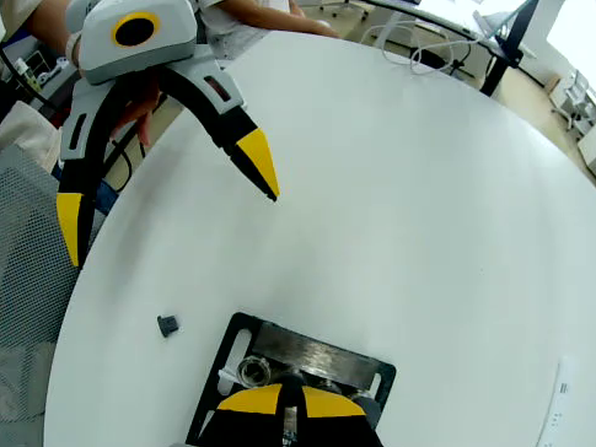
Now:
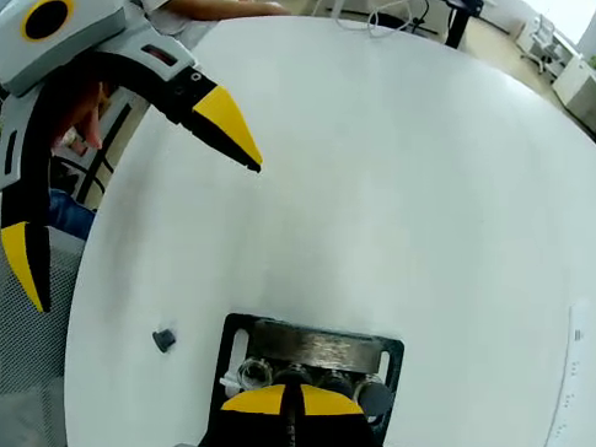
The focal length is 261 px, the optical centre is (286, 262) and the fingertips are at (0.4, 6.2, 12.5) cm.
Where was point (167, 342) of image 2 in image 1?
[170, 328]
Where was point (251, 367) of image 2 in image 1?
[250, 365]
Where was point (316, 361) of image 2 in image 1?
[314, 369]
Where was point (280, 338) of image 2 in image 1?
[284, 341]
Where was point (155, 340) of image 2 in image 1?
[159, 324]
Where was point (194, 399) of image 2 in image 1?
[187, 386]
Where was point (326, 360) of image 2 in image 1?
[323, 370]
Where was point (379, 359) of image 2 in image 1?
[372, 378]
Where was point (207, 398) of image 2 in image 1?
[200, 386]
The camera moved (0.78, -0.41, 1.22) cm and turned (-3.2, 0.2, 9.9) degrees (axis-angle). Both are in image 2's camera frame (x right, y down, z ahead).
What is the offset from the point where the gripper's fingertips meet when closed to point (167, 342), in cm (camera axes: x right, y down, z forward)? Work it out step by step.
Same point in image 1: (170, 328)
Lens distortion: too large to triangulate
Depth by eye: about 18.5 cm
Right of the camera: about -9.4 cm
Down from the camera: about 6.3 cm
From the fingertips = (right, down, depth) - fingertips = (-9.4, 6.3, 18.5) - (0.4, 6.2, 12.5) = (-9.8, 0.1, 6.0) cm
Would the fingertips close on that exact spot? no
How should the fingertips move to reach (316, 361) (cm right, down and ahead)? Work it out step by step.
Same point in image 1: (314, 369)
Lens distortion: small
Without the rotation = (314, 369) rotated by (3.2, -0.2, -9.9) degrees = (329, 346)
Parallax in y = 346 - 361 = -15 px
Pixels from centre = 346 - 262 = 84 px
Depth = (focal length * move down - pixels from centre * move ahead) / parallax = (261 * (-0.41) - 84 * 1.22) / (-15) = (-107.01 - 102.48) / (-15) = -209.49 / (-15) = 14.0 cm
Right of the camera: about 1.7 cm
Down from the camera: about 5.6 cm
From the fingertips = (right, down, depth) - fingertips = (1.7, 5.6, 14.0) - (0.4, 6.2, 12.5) = (1.3, -0.6, 1.5) cm
Would the fingertips close on that exact spot? maybe
